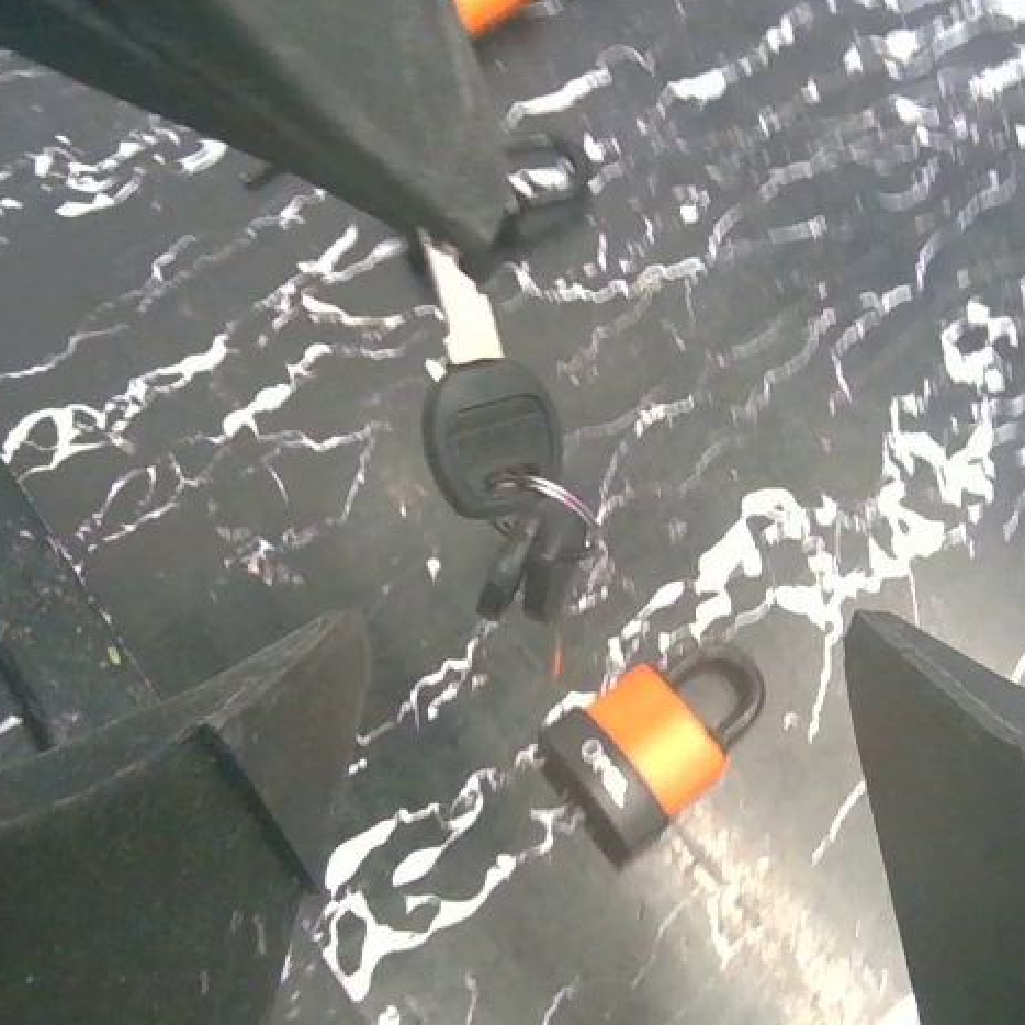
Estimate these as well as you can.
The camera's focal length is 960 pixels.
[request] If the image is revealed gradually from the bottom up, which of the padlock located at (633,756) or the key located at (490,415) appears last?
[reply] The key.
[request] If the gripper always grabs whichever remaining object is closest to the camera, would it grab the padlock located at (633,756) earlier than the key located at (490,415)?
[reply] No.
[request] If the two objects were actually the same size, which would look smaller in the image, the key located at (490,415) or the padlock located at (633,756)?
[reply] The padlock.
